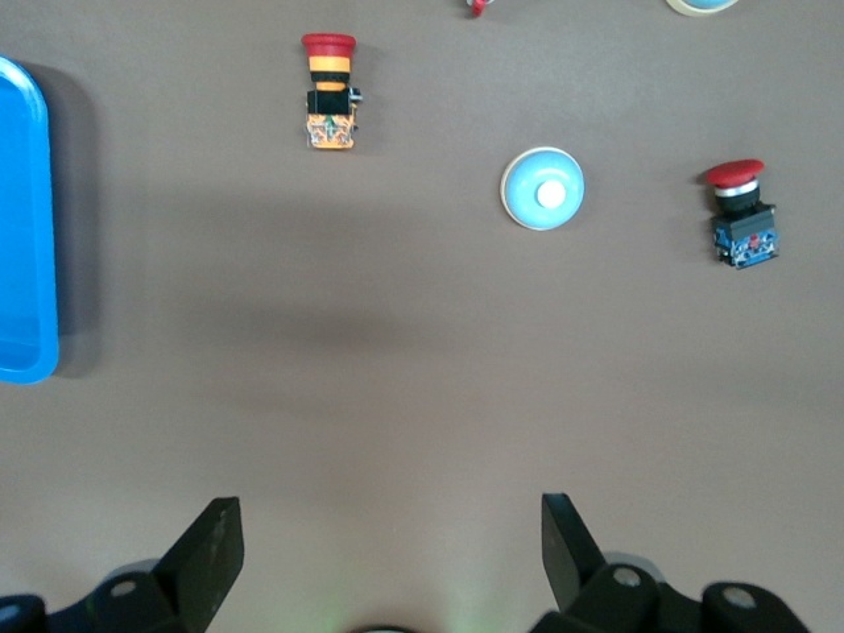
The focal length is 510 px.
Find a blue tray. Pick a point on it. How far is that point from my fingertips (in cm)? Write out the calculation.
Where the fingertips would meet: at (391, 504), depth ≈ 16.4 cm
Blue tray: at (28, 253), depth ≈ 43.1 cm
Forward = object depth - fingertip depth = 43.1 - 16.4 = 26.7 cm
Right of the fingertips ≈ -32.8 cm
Down from the fingertips ≈ -11.5 cm
Straight-line distance = sqrt(forward^2 + right^2 + down^2) = sqrt(26.7^2 + (-32.8)^2 + (-11.5)^2) = 43.8 cm
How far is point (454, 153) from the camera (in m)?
0.40
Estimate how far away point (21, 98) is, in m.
0.39
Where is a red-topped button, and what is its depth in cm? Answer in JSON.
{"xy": [731, 174], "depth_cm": 37.3}
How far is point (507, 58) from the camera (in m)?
0.38
